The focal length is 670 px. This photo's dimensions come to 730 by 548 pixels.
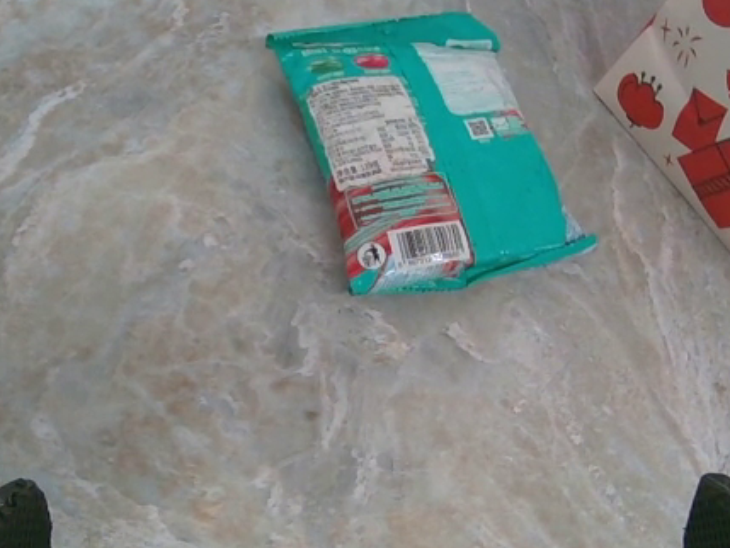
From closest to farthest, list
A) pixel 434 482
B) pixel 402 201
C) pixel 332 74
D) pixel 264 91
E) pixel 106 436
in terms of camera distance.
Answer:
pixel 106 436 < pixel 434 482 < pixel 402 201 < pixel 332 74 < pixel 264 91

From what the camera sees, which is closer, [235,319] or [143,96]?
[235,319]

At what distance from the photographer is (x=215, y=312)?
10.96 inches

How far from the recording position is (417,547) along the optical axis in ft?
0.834

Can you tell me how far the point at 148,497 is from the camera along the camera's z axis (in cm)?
23.8

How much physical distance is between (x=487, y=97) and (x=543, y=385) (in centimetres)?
14.4

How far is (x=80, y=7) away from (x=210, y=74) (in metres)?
0.075

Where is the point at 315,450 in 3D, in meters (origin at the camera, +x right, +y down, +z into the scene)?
(-0.020, 0.069, 0.262)

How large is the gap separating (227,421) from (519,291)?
154mm

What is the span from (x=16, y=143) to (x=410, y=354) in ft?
0.647

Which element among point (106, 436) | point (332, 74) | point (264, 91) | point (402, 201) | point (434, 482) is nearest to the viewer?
point (106, 436)

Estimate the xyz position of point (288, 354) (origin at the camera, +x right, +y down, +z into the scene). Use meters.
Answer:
(-0.032, 0.034, 0.278)

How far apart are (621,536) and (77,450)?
221 millimetres

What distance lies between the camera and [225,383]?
0.265 m

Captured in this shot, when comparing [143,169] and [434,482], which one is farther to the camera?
[143,169]

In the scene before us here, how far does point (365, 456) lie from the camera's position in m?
0.266

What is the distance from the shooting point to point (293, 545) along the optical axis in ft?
0.797

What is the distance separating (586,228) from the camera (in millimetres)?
358

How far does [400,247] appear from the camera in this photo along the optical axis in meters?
0.289

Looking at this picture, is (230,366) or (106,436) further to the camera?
(230,366)

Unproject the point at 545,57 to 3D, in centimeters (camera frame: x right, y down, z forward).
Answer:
(11.3, -13.5, 41.8)

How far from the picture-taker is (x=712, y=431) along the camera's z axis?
0.316 meters

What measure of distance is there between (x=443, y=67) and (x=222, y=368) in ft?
0.615
